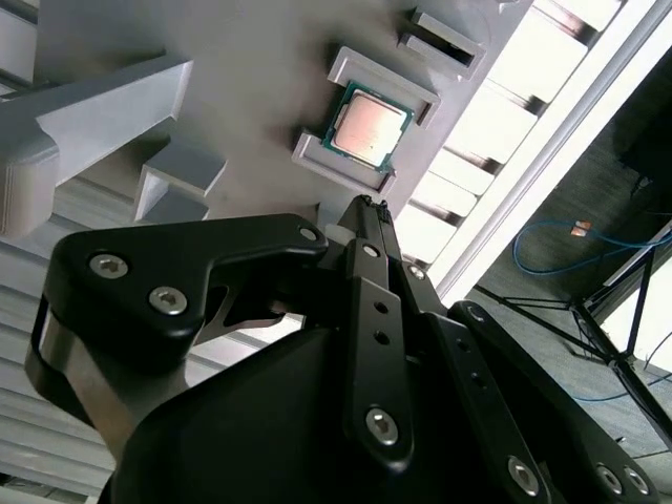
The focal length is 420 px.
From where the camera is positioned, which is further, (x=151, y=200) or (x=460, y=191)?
(x=460, y=191)

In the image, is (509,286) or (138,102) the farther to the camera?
(509,286)

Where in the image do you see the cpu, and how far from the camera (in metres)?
(364, 126), 0.218 metres

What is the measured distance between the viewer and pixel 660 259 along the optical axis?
1.099 m

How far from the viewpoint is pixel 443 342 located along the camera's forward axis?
3.64 inches

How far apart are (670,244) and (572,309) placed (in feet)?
0.966

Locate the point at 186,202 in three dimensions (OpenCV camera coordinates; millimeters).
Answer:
(-91, -29, 254)

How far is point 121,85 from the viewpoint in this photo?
0.156m

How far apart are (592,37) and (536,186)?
83 millimetres

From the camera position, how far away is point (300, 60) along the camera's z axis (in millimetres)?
215

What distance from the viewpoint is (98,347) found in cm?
7.2

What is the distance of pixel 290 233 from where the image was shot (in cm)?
11.2

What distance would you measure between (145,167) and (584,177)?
4.028 feet

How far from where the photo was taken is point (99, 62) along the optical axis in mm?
218

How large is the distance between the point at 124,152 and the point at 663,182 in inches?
45.01

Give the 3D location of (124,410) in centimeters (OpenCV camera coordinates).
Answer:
(-3.3, 2.5, 6.4)

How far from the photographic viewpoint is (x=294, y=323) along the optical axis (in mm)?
324

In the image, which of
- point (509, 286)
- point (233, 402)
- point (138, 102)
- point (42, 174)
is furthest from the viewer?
point (509, 286)
